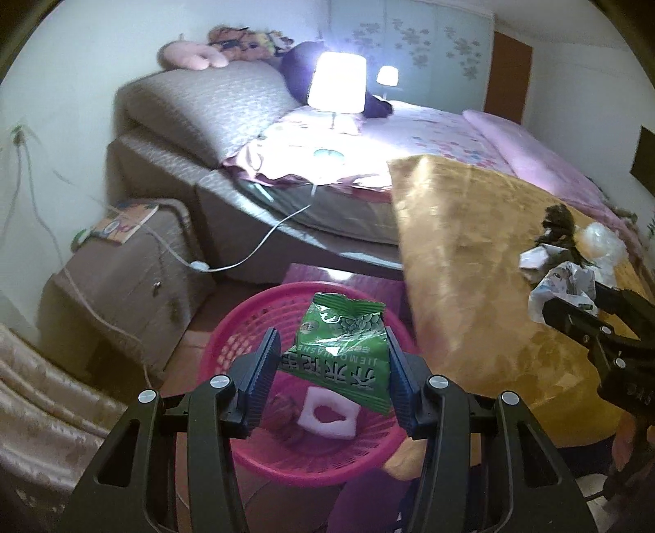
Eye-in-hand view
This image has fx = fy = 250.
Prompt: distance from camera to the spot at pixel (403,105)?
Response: About 169.3 centimetres.

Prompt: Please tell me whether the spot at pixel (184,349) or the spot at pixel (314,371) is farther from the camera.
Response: The spot at pixel (184,349).

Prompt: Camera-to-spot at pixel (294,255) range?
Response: About 77.3 centimetres.

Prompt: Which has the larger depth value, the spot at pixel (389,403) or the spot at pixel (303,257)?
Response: The spot at pixel (303,257).

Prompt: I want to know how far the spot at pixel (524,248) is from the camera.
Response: About 24.6 centimetres.

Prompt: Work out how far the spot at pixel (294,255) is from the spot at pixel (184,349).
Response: About 53.1 centimetres.

